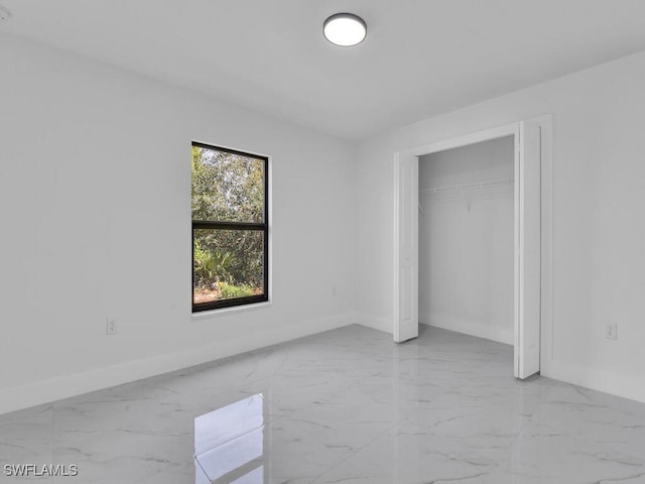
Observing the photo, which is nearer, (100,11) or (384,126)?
(100,11)

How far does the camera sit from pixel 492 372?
3.05 meters

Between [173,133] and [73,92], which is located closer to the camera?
[73,92]

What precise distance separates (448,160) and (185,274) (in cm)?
325

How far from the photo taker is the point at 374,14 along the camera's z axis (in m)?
2.13

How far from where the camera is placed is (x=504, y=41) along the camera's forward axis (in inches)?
95.7

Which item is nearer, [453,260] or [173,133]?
[173,133]

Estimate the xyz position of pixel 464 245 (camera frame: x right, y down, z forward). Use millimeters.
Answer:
(1674, 42, 4219)

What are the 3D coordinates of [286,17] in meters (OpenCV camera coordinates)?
(-0.22, -1.37, 2.18)

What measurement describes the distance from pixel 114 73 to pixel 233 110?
1053 mm

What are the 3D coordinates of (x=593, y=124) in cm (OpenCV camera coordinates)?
(210, -91, 276)

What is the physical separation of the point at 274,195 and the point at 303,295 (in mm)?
1229

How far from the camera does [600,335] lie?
2729 mm

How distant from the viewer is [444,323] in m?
4.41

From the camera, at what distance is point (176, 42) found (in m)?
2.46

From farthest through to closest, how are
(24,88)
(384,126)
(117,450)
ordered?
(384,126)
(24,88)
(117,450)

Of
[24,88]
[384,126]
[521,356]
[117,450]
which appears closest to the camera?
[117,450]

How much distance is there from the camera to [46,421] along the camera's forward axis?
2.22m

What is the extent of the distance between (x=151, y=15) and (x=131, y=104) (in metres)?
0.92

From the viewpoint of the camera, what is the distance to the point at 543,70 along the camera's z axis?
2.82 meters

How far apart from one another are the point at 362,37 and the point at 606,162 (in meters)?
2.06

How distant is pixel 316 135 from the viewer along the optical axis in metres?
4.37

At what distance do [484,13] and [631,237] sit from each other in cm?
190
